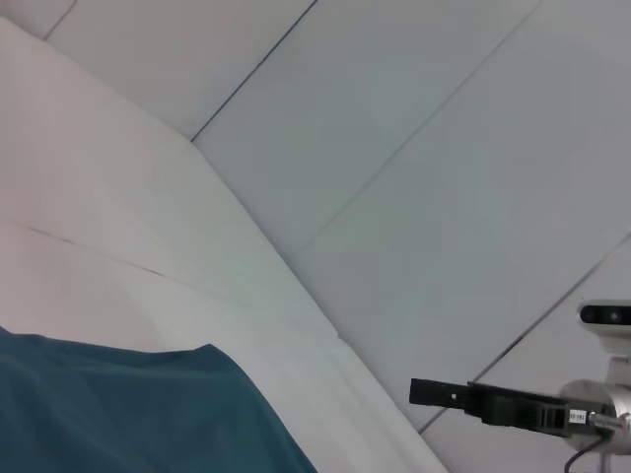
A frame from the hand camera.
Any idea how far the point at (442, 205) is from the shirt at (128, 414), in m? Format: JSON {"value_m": 0.758}
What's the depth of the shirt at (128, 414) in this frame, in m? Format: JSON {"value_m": 0.361}
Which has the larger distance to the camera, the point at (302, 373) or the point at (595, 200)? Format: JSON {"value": "point at (595, 200)"}
